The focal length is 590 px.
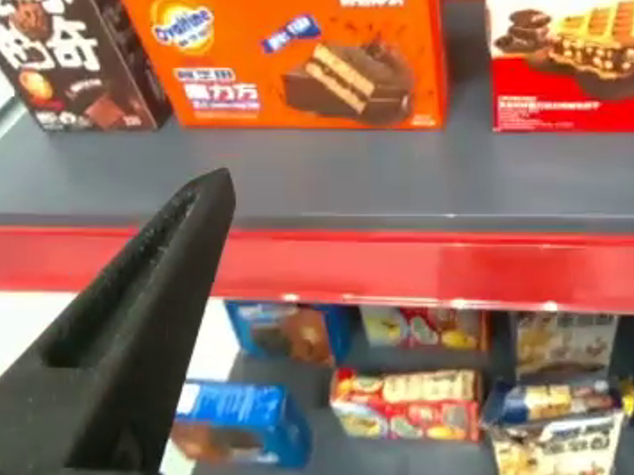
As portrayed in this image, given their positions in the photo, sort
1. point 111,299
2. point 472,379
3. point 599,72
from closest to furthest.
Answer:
point 111,299
point 599,72
point 472,379

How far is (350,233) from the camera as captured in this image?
0.299 m

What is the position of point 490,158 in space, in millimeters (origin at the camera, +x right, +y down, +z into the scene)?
(94, -43, 310)

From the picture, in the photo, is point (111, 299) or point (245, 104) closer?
point (111, 299)

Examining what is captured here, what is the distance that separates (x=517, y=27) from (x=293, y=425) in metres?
0.460

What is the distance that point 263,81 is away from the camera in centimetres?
34.5

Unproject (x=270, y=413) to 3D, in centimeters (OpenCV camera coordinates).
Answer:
(-4.2, 17.0, 58.7)

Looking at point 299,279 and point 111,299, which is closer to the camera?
point 111,299

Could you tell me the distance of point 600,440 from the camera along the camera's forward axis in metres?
0.466

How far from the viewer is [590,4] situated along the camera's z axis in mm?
258

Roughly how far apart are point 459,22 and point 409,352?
37.7 cm

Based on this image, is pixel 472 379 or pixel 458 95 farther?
pixel 472 379

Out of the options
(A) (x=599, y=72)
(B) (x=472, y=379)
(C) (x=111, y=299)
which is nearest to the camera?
(C) (x=111, y=299)

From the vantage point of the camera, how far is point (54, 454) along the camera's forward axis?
0.233 feet

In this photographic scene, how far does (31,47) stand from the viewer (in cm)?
37.1

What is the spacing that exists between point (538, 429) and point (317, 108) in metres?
0.308

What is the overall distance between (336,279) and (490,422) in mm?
240

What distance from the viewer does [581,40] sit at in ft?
0.890

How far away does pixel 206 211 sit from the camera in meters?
0.111

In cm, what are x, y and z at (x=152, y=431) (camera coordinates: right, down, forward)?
(-2.3, 2.8, 9.2)

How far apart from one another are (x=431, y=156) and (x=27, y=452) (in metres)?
0.275

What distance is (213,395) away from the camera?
2.056 ft

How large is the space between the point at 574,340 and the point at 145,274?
55.7 centimetres
